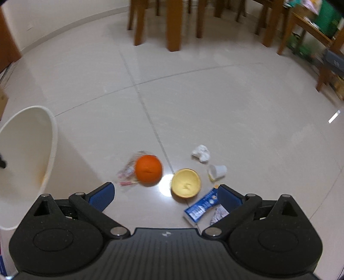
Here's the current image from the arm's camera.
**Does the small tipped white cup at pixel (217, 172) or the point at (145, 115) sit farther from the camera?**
point at (145, 115)

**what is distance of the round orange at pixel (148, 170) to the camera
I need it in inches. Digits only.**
15.9

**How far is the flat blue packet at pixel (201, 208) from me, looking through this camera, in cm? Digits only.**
35.3

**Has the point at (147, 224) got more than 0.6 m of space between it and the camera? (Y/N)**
N.

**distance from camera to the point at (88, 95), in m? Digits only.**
0.603

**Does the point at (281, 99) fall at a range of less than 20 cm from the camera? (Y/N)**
N.

